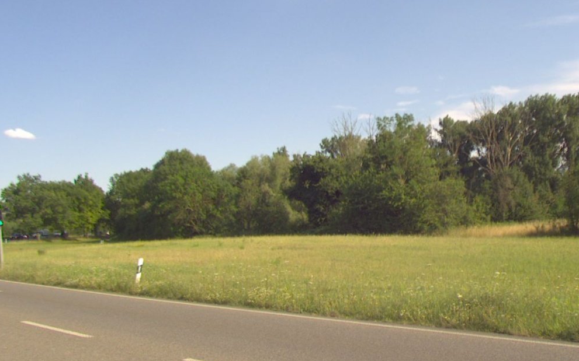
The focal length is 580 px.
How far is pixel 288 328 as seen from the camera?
9780 millimetres

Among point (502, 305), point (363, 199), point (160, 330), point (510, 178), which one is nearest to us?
point (502, 305)

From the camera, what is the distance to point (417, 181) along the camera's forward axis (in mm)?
62736

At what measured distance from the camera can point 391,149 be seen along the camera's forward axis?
60669 millimetres

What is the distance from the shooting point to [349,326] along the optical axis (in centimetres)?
964

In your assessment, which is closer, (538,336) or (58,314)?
(538,336)

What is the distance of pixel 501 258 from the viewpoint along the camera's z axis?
813 inches

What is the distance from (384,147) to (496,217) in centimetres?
2509

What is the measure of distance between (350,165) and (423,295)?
64623 mm

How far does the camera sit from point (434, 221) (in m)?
56.7

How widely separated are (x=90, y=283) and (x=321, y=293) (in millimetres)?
10962

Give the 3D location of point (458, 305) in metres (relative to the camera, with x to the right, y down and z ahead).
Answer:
(3.05, 2.17, 10.07)

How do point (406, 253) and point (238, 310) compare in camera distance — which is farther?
point (406, 253)

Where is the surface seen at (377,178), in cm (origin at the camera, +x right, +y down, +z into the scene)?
(961, -27, 6265)

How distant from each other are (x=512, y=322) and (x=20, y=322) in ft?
30.4

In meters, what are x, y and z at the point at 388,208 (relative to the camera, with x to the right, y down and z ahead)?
(10.45, 2.85, 60.46)

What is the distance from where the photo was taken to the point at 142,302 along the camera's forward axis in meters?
15.6

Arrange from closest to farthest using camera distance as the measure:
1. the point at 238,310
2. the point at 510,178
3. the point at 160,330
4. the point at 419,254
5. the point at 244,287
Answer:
1. the point at 160,330
2. the point at 238,310
3. the point at 244,287
4. the point at 419,254
5. the point at 510,178

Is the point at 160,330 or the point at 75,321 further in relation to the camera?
the point at 75,321

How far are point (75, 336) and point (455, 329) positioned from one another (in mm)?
6176

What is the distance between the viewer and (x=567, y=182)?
4369 centimetres

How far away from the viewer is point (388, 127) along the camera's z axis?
6310 cm

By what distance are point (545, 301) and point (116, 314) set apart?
870 centimetres
